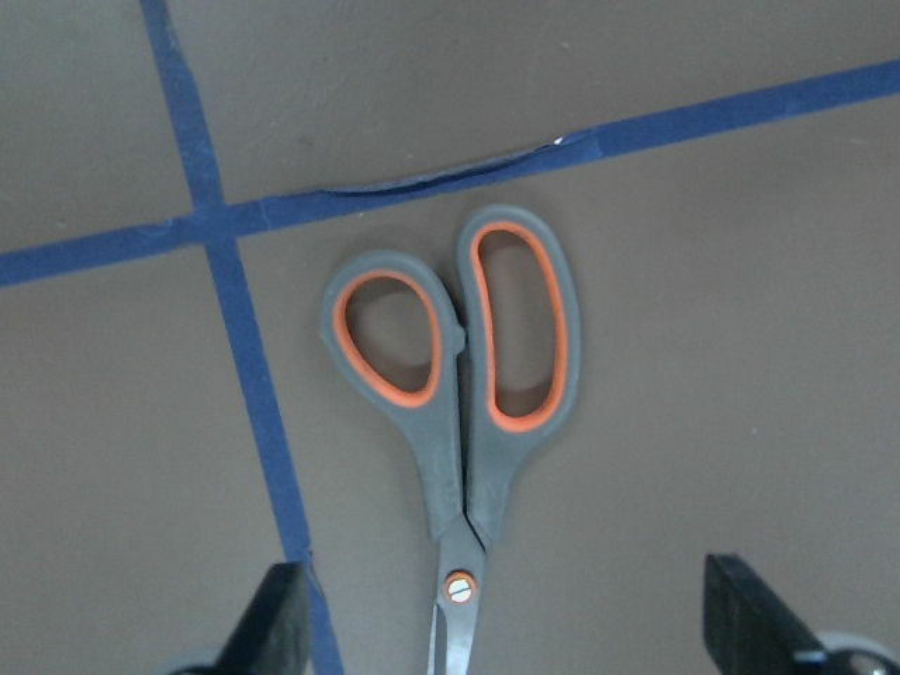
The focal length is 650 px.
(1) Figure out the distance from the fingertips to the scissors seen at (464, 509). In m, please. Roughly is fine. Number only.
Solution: 0.05
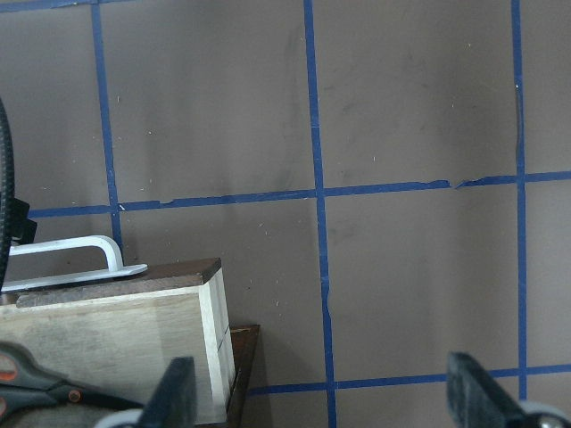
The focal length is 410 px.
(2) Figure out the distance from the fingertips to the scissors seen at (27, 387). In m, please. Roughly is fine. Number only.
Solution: 0.28
